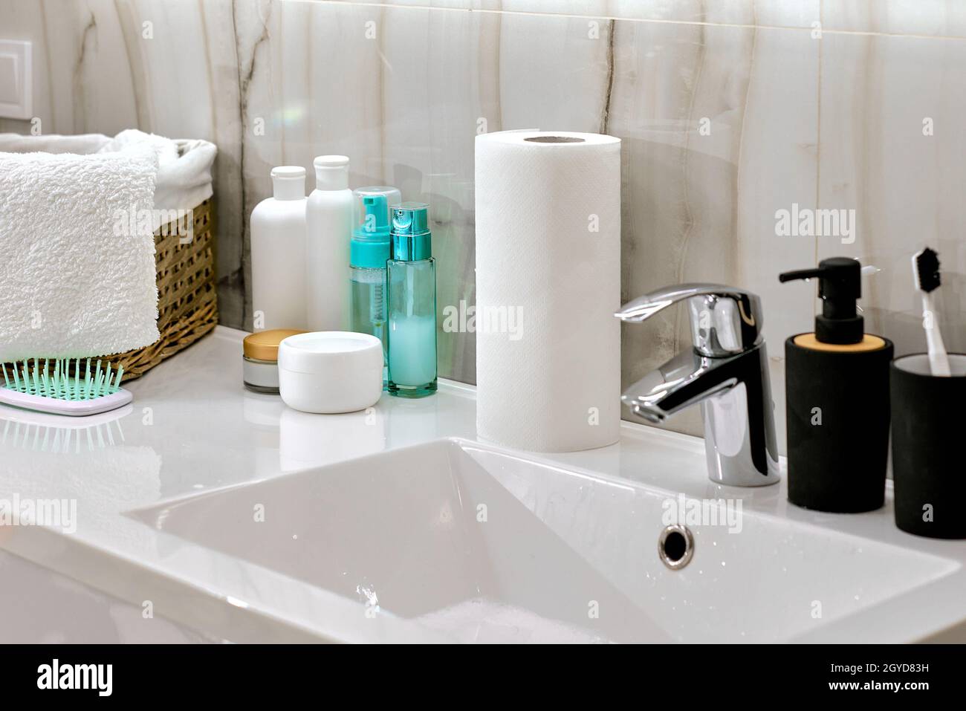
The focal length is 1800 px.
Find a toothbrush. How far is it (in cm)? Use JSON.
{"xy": [928, 312], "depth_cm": 111.4}
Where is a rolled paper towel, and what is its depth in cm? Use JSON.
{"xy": [548, 291], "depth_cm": 126.1}
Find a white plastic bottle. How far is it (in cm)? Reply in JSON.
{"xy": [328, 244], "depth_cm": 147.2}
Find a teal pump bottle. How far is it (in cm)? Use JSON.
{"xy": [370, 261], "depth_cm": 143.8}
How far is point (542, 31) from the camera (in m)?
1.33
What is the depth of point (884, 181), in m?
1.18
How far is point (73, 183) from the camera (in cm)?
141.2
